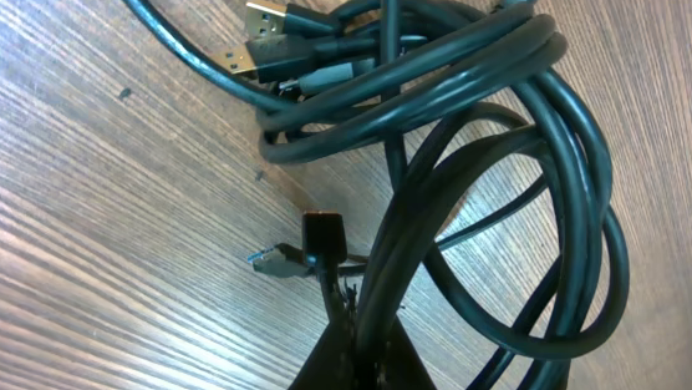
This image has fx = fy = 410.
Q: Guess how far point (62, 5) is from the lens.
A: roughly 12.7 cm
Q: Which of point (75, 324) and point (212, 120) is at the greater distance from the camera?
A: point (75, 324)
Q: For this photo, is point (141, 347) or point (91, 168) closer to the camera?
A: point (91, 168)
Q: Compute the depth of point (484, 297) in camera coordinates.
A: roughly 25.7 cm
